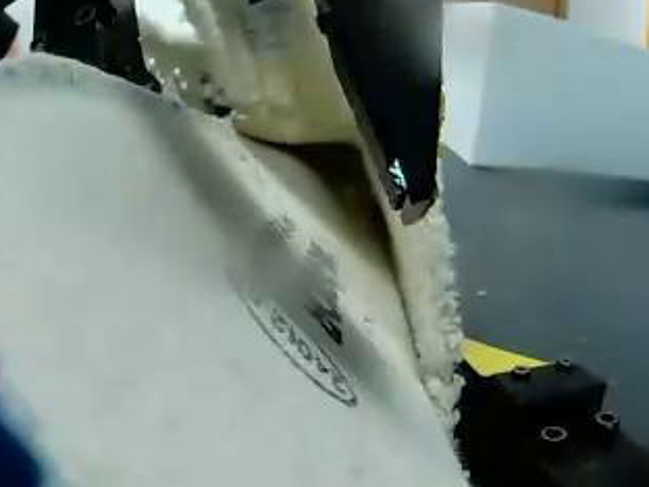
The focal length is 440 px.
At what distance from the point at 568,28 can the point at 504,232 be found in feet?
0.718

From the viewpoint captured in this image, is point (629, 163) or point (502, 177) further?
point (629, 163)

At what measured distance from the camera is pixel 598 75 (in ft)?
1.114

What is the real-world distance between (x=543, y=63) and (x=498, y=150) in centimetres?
9.0

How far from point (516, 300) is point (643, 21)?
1.592 metres

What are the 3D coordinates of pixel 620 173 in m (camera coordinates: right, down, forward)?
(0.323, -0.063, 0.396)

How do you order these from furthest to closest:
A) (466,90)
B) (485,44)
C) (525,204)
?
1. (466,90)
2. (485,44)
3. (525,204)

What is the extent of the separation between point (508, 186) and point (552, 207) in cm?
4.5

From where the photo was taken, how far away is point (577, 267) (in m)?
0.218

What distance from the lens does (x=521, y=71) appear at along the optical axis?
33.2 cm

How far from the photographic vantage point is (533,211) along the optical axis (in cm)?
28.7

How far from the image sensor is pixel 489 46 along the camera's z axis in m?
0.320

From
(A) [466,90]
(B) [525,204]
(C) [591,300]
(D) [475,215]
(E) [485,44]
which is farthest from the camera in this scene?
(A) [466,90]

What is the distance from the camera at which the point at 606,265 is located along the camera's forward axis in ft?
0.727

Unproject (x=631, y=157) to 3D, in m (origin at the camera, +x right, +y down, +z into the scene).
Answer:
(0.335, -0.080, 0.387)

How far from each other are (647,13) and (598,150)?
48.29 inches

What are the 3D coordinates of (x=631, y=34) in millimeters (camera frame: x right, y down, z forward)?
(1129, -692, 1170)

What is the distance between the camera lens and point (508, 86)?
13.28 inches

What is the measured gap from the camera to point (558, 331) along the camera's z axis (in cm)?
16.7

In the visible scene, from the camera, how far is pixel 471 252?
226 millimetres

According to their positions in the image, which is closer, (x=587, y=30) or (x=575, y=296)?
(x=575, y=296)

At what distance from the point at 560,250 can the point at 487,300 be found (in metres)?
0.087

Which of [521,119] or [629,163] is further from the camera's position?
[629,163]
